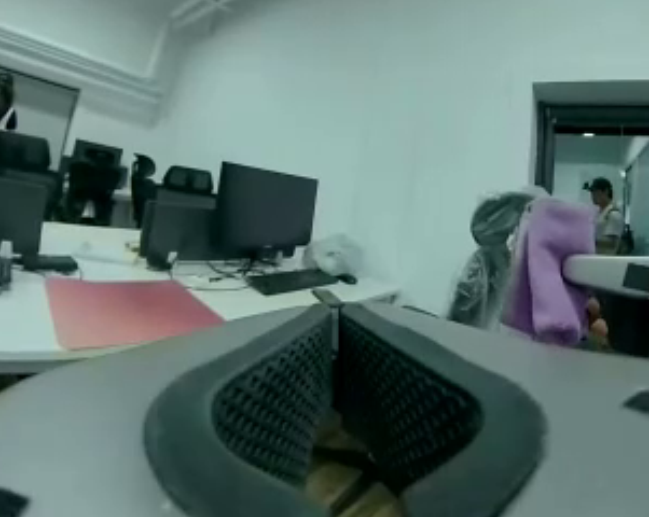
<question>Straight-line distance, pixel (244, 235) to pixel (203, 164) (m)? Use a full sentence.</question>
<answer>The 3D distance between pixel (244, 235) and pixel (203, 164) comes to 1.821 m.</answer>
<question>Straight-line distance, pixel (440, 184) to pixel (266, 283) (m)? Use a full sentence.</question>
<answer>The 3D distance between pixel (440, 184) and pixel (266, 283) comes to 0.943 m.</answer>
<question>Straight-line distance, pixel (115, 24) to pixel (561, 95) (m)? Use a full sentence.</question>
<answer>The 3D distance between pixel (115, 24) and pixel (561, 95) comes to 4.175 m.</answer>
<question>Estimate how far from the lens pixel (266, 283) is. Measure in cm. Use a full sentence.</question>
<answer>Pixel (266, 283) appears at a camera distance of 134.1 cm.</answer>
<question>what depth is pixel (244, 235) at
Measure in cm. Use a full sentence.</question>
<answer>Seen from the camera, pixel (244, 235) lies at a depth of 143.9 cm.</answer>
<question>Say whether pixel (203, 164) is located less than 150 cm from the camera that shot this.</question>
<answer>No</answer>
